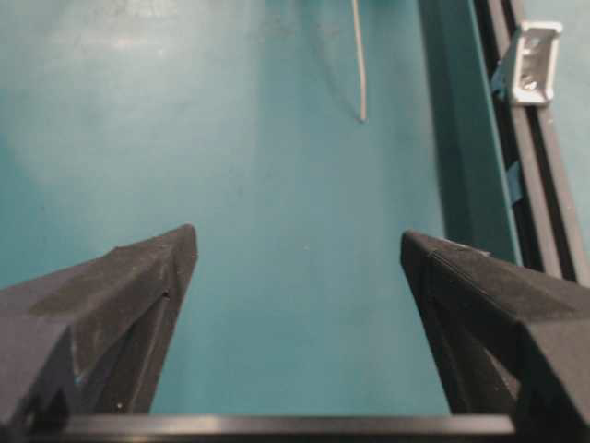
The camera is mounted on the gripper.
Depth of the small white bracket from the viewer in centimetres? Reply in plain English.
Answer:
The small white bracket sits 28.7 centimetres from the camera.
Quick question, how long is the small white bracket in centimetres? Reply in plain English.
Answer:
The real-world length of the small white bracket comes to approximately 3.8 centimetres.
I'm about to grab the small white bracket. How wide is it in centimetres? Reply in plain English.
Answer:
Measured across, the small white bracket comes to 2.6 centimetres.
